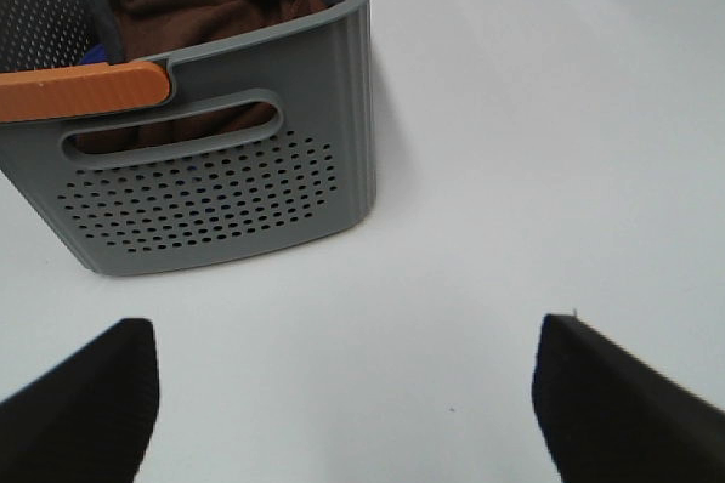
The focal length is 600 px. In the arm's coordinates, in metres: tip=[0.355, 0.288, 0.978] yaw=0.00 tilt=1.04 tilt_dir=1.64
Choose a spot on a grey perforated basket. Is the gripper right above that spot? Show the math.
Grey perforated basket: pixel (227, 197)
Going straight down, the gripper lands: below the image
Error right in the image ≈ -0.093 m
Error up in the image ≈ 0.194 m
Image right, in the arm's axes = (cos(yaw), sin(yaw)) = (cos(0.00), sin(0.00)) = (1.000, 0.000)
Image up, in the arm's axes = (-sin(yaw), cos(yaw)) = (0.000, 1.000)
Move = error right · image right + error up · image up = -0.093 · (1.000, 0.000) + 0.194 · (0.000, 1.000) = (-0.093, 0.194) m
Goal = tip + move = (0.355, 0.288) + (-0.093, 0.194) = (0.262, 0.482) m
Distance to move = √((-0.093)² + 0.194²) = 0.215 m
Lined up (within 0.02 m)? 0.215 ≥ 0.02, so no
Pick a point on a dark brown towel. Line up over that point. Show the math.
Dark brown towel: pixel (208, 4)
Going straight down, the gripper lands: below the image
Error right in the image ≈ -0.118 m
Error up in the image ≈ 0.352 m
Image right, in the arm's axes = (cos(yaw), sin(yaw)) = (cos(0.00), sin(0.00)) = (1.000, 0.000)
Image up, in the arm's axes = (-sin(yaw), cos(yaw)) = (0.000, 1.000)
Move = error right · image right + error up · image up = -0.118 · (1.000, 0.000) + 0.352 · (0.000, 1.000) = (-0.118, 0.352) m
Goal = tip + move = (0.355, 0.288) + (-0.118, 0.352) = (0.237, 0.640) m
Distance to move = √((-0.118)² + 0.352²) = 0.371 m
Lined up already (within 0.02 m)? 0.371 ≥ 0.02, so no
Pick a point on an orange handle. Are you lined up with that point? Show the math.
Orange handle: pixel (62, 90)
Going straight down, the gripper lands: below the image
Error right in the image ≈ -0.145 m
Error up in the image ≈ 0.175 m
Image right, in the arm's axes = (cos(yaw), sin(yaw)) = (cos(0.00), sin(0.00)) = (1.000, 0.000)
Image up, in the arm's axes = (-sin(yaw), cos(yaw)) = (0.000, 1.000)
Move = error right · image right + error up · image up = -0.145 · (1.000, 0.000) + 0.175 · (0.000, 1.000) = (-0.145, 0.175) m
Goal = tip + move = (0.355, 0.288) + (-0.145, 0.175) = (0.210, 0.463) m
Distance to move = √((-0.145)² + 0.175²) = 0.227 m
Lined up (within 0.02 m)? 0.227 ≥ 0.02, so no
